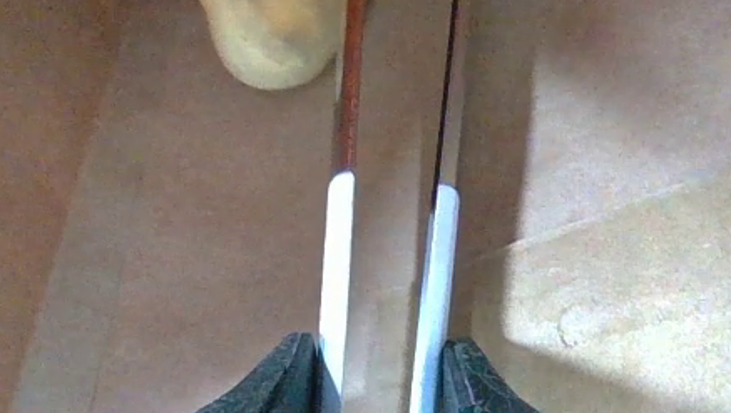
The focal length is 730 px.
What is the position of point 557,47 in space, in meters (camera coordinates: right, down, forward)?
(0.046, -0.038, 0.174)

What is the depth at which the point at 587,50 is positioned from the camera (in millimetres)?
168

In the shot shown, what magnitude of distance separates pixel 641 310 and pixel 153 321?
150mm

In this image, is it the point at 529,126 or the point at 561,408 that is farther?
the point at 529,126

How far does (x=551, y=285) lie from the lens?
161 mm

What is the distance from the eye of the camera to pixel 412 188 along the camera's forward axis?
0.188 metres

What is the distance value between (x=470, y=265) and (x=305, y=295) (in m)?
0.053

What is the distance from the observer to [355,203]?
0.640 feet

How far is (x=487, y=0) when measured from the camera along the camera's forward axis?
18.8 cm

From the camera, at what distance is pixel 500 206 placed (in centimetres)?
17.4

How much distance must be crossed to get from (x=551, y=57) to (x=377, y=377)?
88 mm

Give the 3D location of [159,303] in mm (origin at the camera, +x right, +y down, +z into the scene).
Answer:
(-64, 31, 231)

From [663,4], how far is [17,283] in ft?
0.679

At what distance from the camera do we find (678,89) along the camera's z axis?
0.152 metres

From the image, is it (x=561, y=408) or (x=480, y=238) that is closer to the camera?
(x=561, y=408)

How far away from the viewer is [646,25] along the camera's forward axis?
16.0 centimetres

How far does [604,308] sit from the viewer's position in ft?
0.495

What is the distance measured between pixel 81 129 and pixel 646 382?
0.672ft

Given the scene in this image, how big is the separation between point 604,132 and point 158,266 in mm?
146

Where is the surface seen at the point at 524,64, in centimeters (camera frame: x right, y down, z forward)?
(3.9, -3.4, 17.8)
